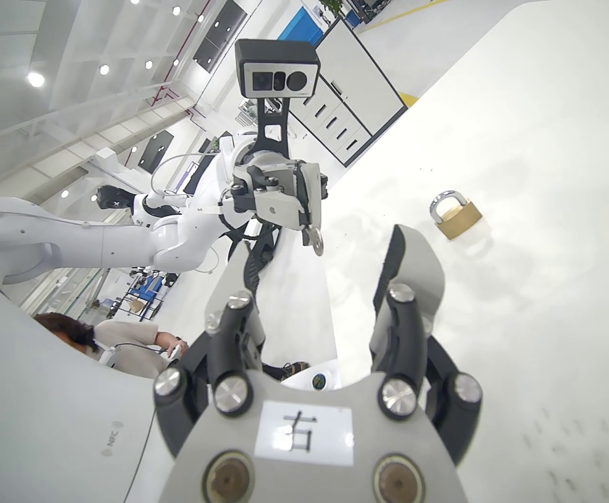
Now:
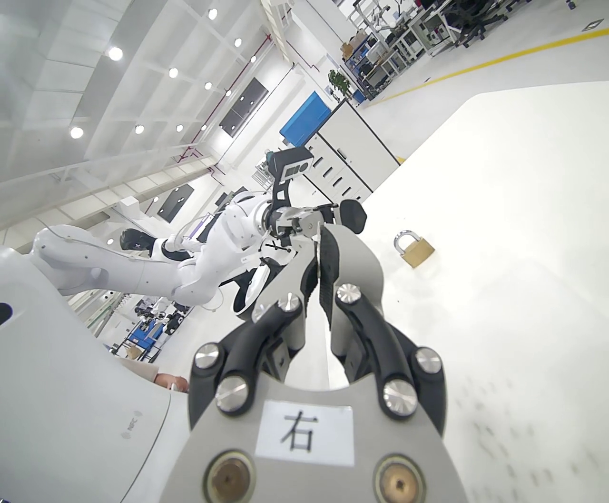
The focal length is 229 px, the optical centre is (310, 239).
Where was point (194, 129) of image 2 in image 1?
[165, 65]
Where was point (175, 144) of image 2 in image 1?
[146, 84]
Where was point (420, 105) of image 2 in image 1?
[427, 30]
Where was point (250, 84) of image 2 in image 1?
[225, 6]
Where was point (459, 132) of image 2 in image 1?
[506, 52]
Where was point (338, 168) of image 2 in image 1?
[333, 106]
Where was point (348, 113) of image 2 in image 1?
[344, 34]
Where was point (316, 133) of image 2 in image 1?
hidden
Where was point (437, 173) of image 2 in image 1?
[476, 108]
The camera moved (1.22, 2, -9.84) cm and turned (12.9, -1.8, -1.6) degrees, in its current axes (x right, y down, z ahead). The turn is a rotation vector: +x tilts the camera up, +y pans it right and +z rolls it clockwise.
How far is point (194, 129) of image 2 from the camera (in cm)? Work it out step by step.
Same point in image 1: (165, 65)
Lens distortion: too large to triangulate
Depth: about 594.3 cm
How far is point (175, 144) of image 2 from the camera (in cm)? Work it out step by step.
Same point in image 1: (146, 84)
Lens distortion: too large to triangulate
Depth: about 590.9 cm
